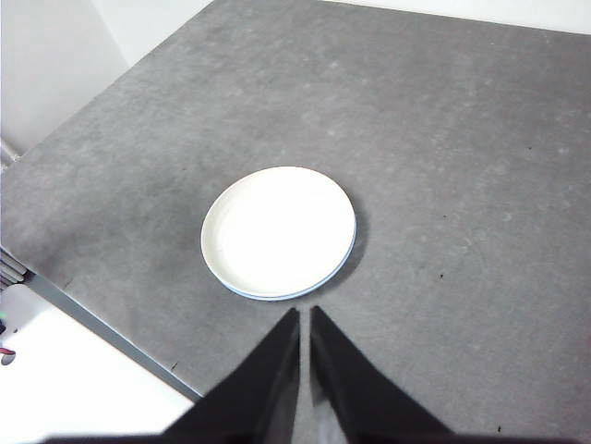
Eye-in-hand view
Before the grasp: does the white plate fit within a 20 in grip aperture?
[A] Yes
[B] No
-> [A]
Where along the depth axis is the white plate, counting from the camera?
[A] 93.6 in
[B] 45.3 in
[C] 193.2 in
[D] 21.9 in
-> [D]
